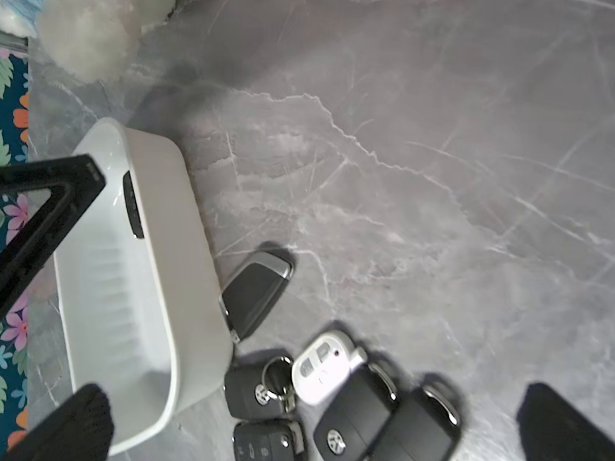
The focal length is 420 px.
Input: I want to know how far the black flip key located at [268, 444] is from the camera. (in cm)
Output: 29.0 cm
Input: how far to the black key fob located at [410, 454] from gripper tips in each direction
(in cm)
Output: right 6.0 cm; down 14.2 cm; forward 7.7 cm
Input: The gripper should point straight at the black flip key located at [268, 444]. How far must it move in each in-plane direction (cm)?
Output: left 2.1 cm; down 20.0 cm
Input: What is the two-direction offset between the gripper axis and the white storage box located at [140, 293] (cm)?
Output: left 16.2 cm; down 20.7 cm
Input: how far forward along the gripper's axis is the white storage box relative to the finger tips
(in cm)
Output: 26.4 cm
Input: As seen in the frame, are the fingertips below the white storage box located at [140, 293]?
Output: yes
